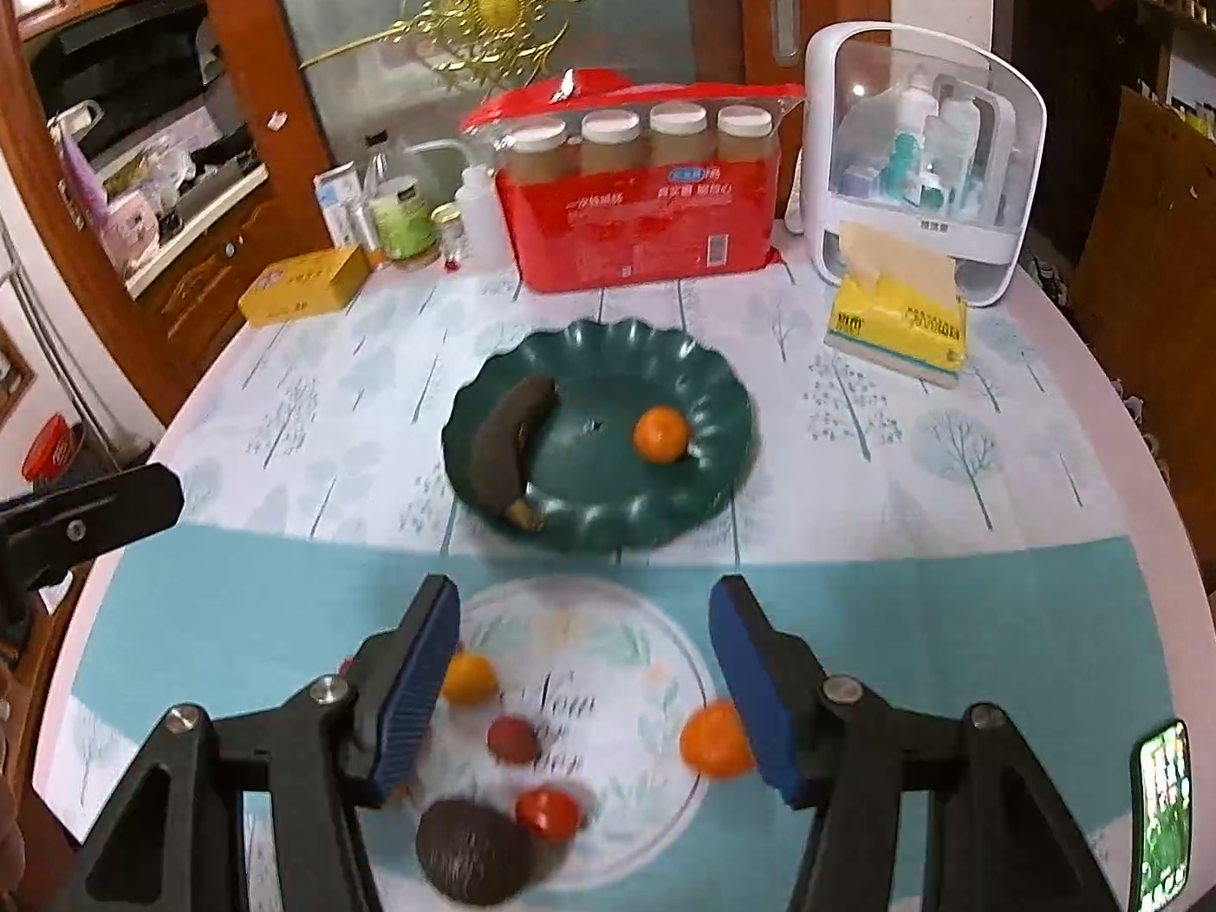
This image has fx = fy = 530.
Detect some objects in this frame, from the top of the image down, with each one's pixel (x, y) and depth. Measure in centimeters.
white plastic bottle: [963, 115]; 38.6 cm
white cosmetic storage box: [931, 140]; 41.2 cm
red plastic package: [603, 179]; 45.1 cm
white plastic bottle: [478, 204]; 57.4 cm
yellow cardboard box: [322, 282]; 60.3 cm
yellow tissue pack: [897, 306]; 40.0 cm
orange fruit: [661, 435]; 37.3 cm
dark brown banana: [497, 476]; 36.9 cm
green scalloped plate: [591, 491]; 38.3 cm
orange fruit: [470, 679]; 28.2 cm
dark red fruit: [510, 739]; 25.6 cm
orange fruit: [713, 742]; 23.4 cm
red tomato: [551, 814]; 22.7 cm
dark avocado: [472, 853]; 19.2 cm

